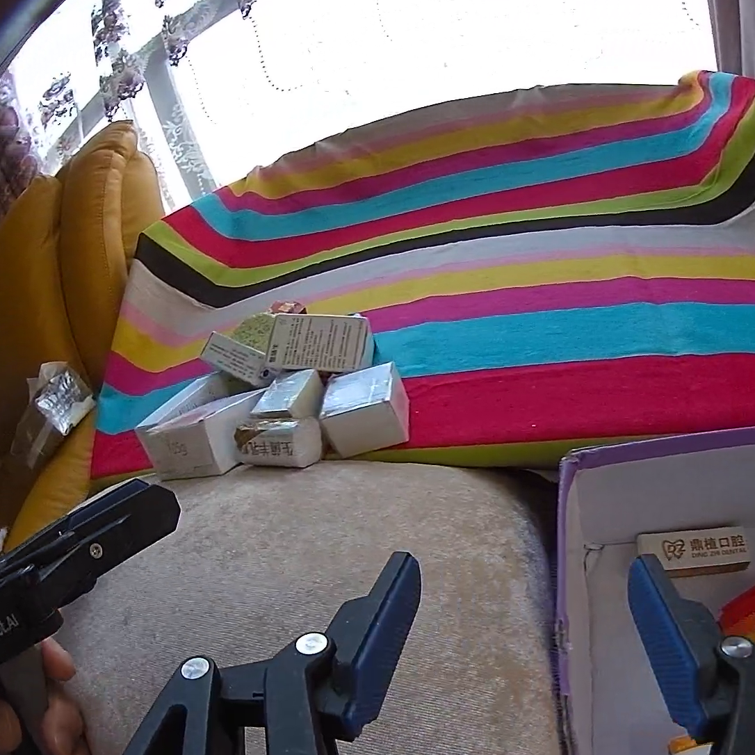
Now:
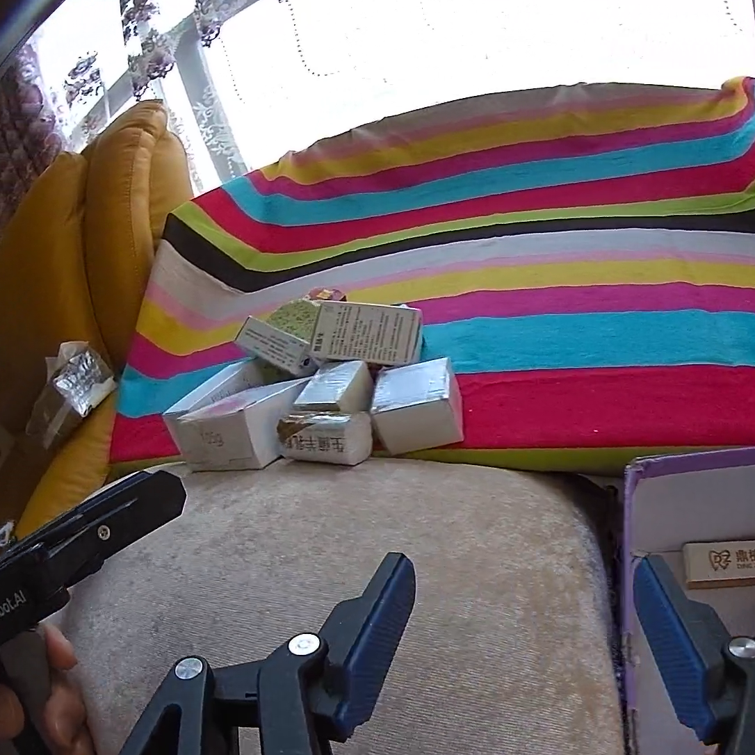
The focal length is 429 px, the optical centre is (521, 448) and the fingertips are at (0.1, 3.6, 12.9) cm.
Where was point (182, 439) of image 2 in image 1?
[151, 450]
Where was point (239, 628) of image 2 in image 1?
[194, 616]
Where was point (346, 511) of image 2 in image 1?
[291, 509]
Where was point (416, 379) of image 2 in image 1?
[361, 384]
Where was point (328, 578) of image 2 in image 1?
[271, 568]
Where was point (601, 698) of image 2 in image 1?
[529, 683]
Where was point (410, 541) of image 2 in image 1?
[346, 534]
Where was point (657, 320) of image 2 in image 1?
[602, 315]
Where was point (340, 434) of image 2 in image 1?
[289, 439]
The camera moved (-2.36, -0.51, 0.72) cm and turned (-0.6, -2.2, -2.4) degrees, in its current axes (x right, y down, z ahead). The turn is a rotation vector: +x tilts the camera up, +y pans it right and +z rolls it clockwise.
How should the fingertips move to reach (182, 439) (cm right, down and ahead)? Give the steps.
In image 1: (151, 450)
Lens distortion: too large to triangulate
Estimated depth ≈ 19.4 cm
Right of the camera ≈ -20.0 cm
Down from the camera ≈ -0.6 cm
From the fingertips = (right, down, depth) − fingertips = (-20.0, -0.6, 19.4) − (0.1, 3.6, 12.9) = (-20.1, -4.2, 6.5) cm
Is that point where the fingertips would close? no
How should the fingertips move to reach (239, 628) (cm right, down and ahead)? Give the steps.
In image 1: (194, 616)
Lens distortion: too large to triangulate
Estimated depth ≈ 11.3 cm
Right of the camera ≈ -9.6 cm
Down from the camera ≈ 6.1 cm
From the fingertips = (right, down, depth) − fingertips = (-9.6, 6.1, 11.3) − (0.1, 3.6, 12.9) = (-9.7, 2.5, -1.6) cm
Is that point where the fingertips would close? no
